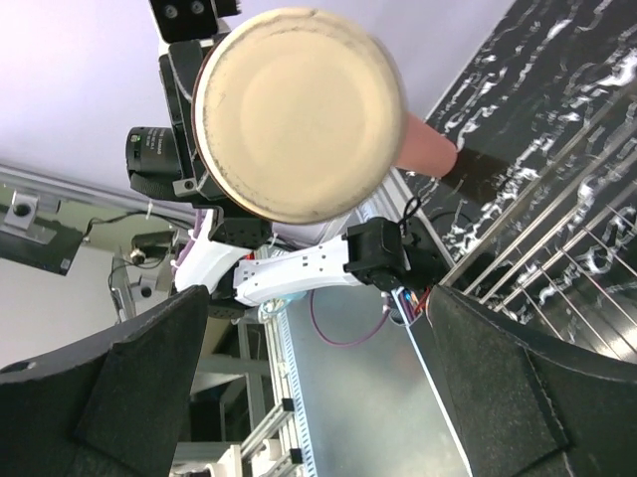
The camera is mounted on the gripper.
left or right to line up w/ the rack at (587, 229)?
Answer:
right
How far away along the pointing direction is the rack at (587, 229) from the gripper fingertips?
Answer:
196 mm
